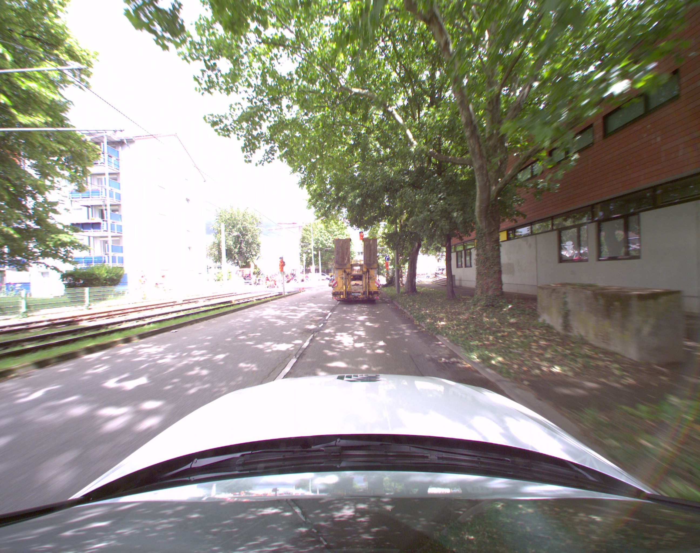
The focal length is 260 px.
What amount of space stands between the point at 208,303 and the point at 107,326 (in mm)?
8064

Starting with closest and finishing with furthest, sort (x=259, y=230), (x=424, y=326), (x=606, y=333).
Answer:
1. (x=606, y=333)
2. (x=424, y=326)
3. (x=259, y=230)

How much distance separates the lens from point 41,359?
4.52m

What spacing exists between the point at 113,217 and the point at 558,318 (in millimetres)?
30732

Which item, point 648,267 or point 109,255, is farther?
point 109,255

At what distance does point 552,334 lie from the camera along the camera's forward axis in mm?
5251

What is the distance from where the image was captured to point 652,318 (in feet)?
12.8

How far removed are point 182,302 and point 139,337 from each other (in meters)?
13.2

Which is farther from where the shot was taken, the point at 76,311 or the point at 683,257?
the point at 76,311

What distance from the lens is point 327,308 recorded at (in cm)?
1219

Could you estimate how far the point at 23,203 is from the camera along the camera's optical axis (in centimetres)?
1302

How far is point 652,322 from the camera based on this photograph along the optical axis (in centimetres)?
389

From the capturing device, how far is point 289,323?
8.36 m

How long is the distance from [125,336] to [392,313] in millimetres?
8210

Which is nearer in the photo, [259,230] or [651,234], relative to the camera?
[651,234]

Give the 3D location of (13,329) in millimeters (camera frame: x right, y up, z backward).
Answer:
(-11850, -1873, -9078)

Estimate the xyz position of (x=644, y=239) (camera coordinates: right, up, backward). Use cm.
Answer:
(951, 116, -861)

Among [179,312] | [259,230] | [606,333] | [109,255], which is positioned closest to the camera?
[606,333]

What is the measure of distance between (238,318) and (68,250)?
13522mm

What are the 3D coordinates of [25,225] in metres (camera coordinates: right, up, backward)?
(-15.83, 2.36, -12.58)

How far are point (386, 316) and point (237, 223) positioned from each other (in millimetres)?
57883

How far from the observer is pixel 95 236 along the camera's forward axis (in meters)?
23.5

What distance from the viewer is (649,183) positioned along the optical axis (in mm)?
8046
